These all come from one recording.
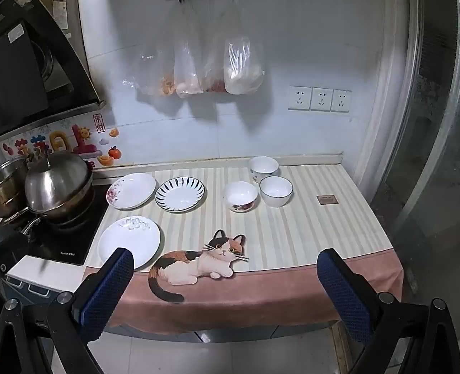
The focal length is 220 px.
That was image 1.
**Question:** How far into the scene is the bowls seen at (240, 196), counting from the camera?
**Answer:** about 0.76 m

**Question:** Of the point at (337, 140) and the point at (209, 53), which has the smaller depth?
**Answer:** the point at (209, 53)

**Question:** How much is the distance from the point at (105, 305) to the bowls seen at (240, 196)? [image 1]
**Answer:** about 0.69 m

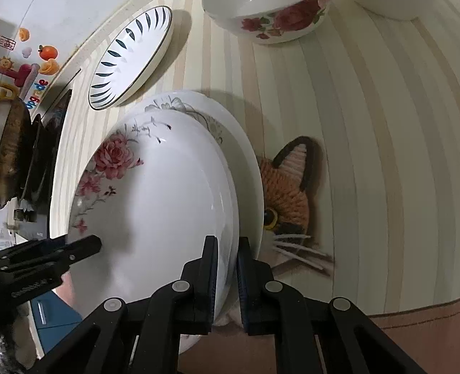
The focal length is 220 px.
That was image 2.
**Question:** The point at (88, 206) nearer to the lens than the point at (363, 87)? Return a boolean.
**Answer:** false

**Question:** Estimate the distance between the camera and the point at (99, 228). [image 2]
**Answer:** about 0.19 m

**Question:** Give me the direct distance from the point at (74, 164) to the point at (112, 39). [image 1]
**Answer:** about 0.44 m

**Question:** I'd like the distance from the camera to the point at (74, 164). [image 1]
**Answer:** about 0.61 m

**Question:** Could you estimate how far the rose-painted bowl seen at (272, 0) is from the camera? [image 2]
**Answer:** about 0.17 m

